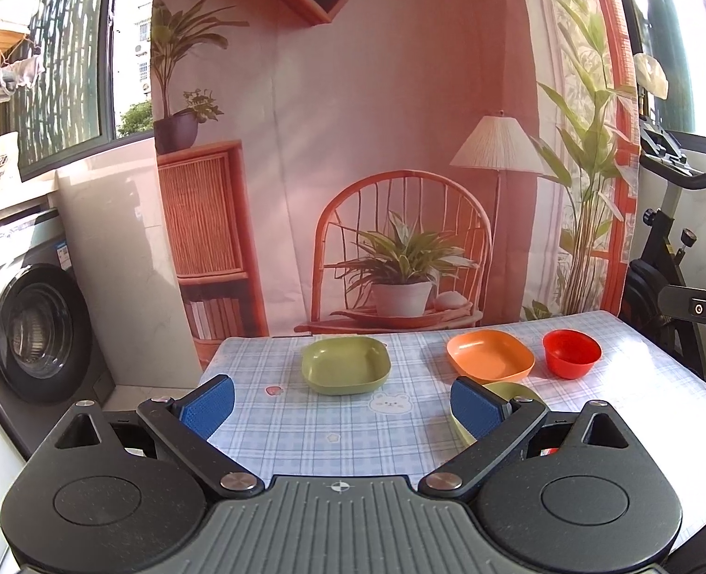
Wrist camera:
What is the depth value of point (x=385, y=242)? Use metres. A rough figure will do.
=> About 0.76 metres
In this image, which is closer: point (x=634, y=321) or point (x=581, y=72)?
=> Point (x=581, y=72)
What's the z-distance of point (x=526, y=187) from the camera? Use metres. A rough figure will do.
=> About 0.73 metres
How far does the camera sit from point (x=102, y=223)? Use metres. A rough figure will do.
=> About 1.04 metres
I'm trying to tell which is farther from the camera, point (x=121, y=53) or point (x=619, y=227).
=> Point (x=121, y=53)
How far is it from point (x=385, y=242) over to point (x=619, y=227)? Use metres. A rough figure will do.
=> About 0.70 metres
